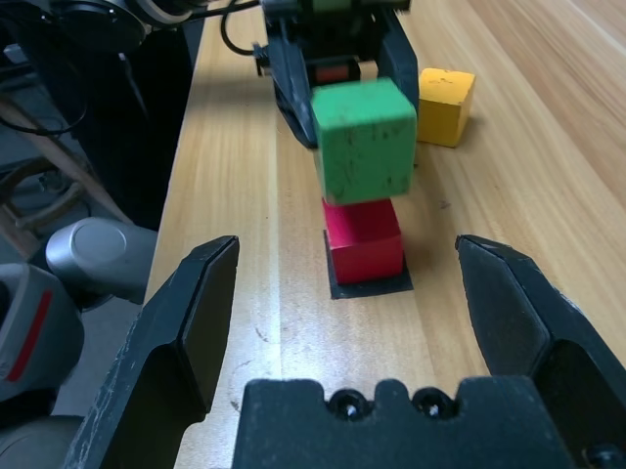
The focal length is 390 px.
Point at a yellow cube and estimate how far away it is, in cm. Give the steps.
Position in the image: (446, 92)
Edge pixels: (437, 144), (448, 70)
Size in pixels = √((448 - 437)² + (144 - 70)²) = 75 px
True size ≈ 5.4 cm
Depth = focal length × true size / size in pixels = 390 × 5.4 / 75 = 28.1 cm
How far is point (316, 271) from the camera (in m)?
0.24
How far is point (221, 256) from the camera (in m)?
0.11
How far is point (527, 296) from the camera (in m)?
0.08
